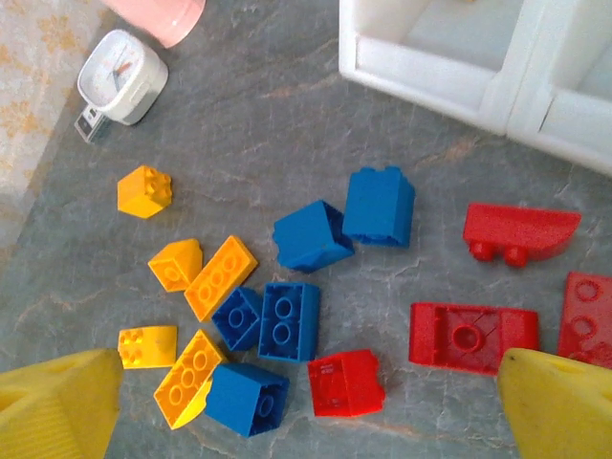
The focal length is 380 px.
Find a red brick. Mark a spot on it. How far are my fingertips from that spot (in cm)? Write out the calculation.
Where the fingertips would meet: at (311, 367), depth ≈ 9.3 cm
Red brick: at (346, 383), depth ≈ 19.2 cm
Ahead = object depth - fingertip depth = 19.2 - 9.3 = 9.9 cm
Right of the fingertips ≈ 1.9 cm
Down from the fingertips ≈ 4.6 cm
Straight-line distance = √(ahead² + right² + down²) = √(9.9² + 1.9² + 4.6²) = 11.1 cm
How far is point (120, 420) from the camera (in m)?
0.319
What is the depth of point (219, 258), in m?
0.294
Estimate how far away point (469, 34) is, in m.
0.247
